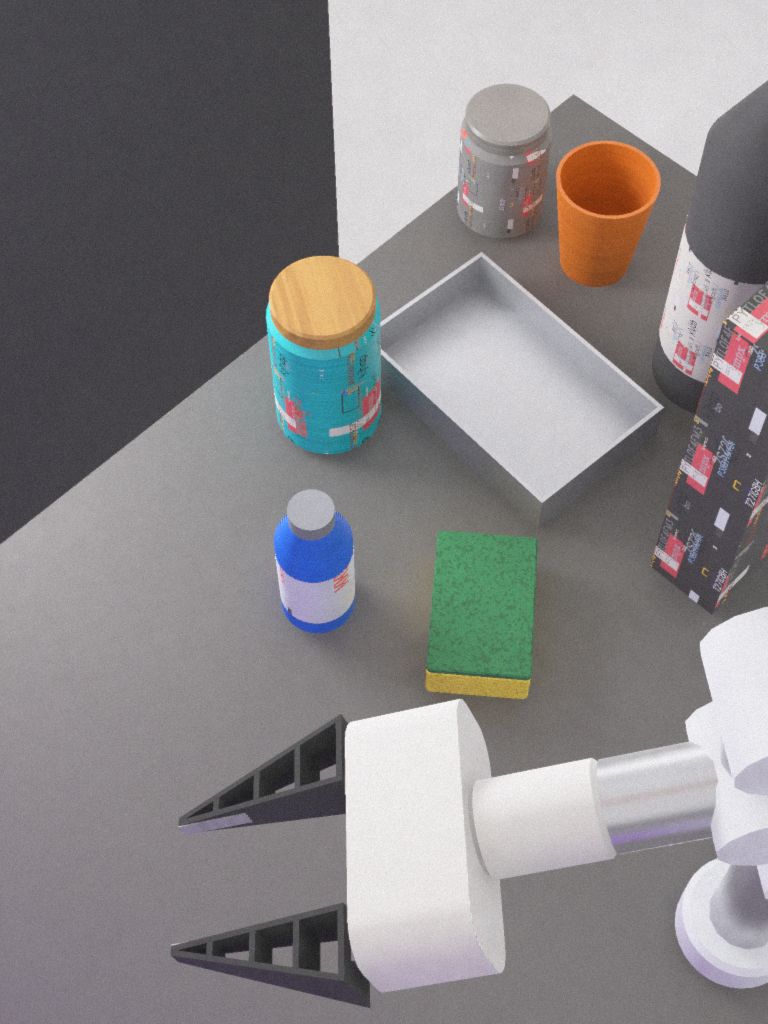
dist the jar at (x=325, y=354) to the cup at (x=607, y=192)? 31 centimetres.
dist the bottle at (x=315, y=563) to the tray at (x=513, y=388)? 26 centimetres.
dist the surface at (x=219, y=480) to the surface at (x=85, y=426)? 60 centimetres.
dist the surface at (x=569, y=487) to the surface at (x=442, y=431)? 11 centimetres.
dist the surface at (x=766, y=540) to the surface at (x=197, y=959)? 51 centimetres.
